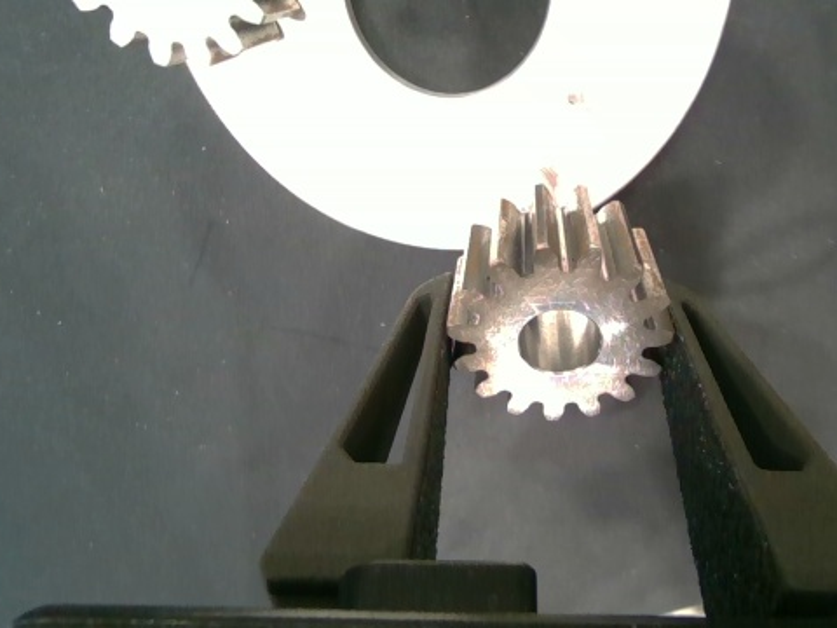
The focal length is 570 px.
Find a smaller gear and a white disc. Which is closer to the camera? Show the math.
Smaller gear: at (557, 332), depth ≈ 11.3 cm
White disc: at (469, 105), depth ≈ 15.4 cm
Compare the depths: 11.3 < 15.4
Closer: smaller gear
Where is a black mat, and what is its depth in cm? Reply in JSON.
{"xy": [121, 349], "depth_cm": 19.8}
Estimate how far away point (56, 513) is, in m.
0.24
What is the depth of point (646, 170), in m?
0.17
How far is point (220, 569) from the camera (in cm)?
26.1
